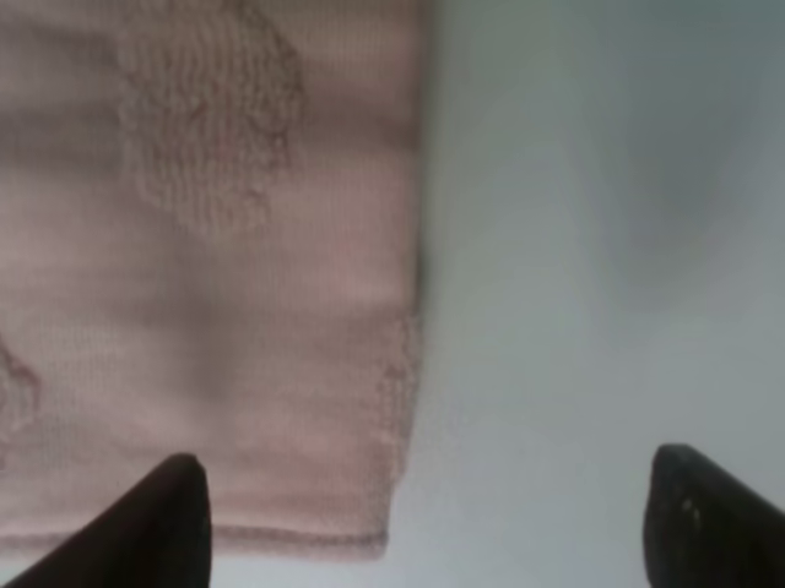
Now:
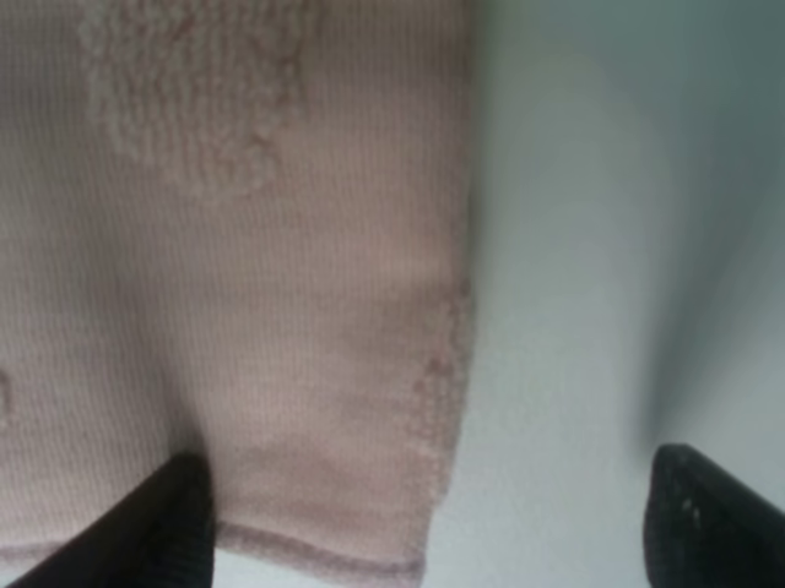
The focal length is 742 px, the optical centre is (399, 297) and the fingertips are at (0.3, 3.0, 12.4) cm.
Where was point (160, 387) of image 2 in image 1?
[163, 394]
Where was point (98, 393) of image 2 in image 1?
[111, 396]
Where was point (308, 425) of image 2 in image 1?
[286, 426]
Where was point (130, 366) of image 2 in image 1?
[140, 374]
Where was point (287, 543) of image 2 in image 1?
[272, 532]
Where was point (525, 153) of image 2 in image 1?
[462, 205]
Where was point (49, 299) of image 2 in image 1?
[79, 315]
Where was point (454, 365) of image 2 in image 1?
[406, 370]
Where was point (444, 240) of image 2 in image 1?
[397, 271]
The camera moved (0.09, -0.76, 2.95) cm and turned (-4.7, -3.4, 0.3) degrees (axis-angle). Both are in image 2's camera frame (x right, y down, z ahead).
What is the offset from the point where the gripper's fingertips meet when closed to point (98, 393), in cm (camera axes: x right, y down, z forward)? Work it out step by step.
Match in image 1: (111, 396)
Lens distortion: small
With the camera's turn undone = (111, 396) rotated by (4.7, 3.4, -0.3) degrees = (163, 335)
Shift in x = 163 - 98 = 65 px
Pixels from centre = 163 - 399 = -236 px
Depth = (focal length · move right - pixels from centre · move ahead) / shift = (742 · 0.09 - (-236) · 2.95) / 65 = (66.78 - (-696.2)) / 65 = 762.98 / 65 = 11.7 cm
Right of the camera = (x - centre x) · depth / focal length = (98 - 399) · 11.7 / 742 = -4.7 cm
Down from the camera = (y - centre y) · depth / focal length = (393 - 297) · 11.7 / 742 = 1.5 cm
From the fingertips = (right, down, depth) - fingertips = (-4.7, 1.5, 11.7) - (0.3, 3.0, 12.4) = (-5.0, -1.5, -0.7) cm
Between the fingers? no
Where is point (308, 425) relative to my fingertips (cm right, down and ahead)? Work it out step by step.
Match in image 1: (286, 426)
Lens distortion: small
With the camera's turn undone = (286, 426) rotated by (4.7, 3.4, -0.3) degrees = (332, 364)
Shift in y = 364 - 425 = -61 px
Pixels from centre = 364 - 297 = 67 px
Depth = (focal length · move down - pixels from centre · move ahead) / shift = (742 · (-0.76) - 67 · 2.95) / (-61) = (-563.92 - 197.65) / (-61) = -761.57 / (-61) = 12.5 cm
Right of the camera = (x - centre x) · depth / focal length = (308 - 399) · 12.5 / 742 = -1.5 cm
Down from the camera = (y - centre y) · depth / focal length = (425 - 297) · 12.5 / 742 = 2.2 cm
From the fingertips = (right, down, depth) - fingertips = (-1.5, 2.2, 12.5) - (0.3, 3.0, 12.4) = (-1.8, -0.8, 0.1) cm
Between the fingers? yes
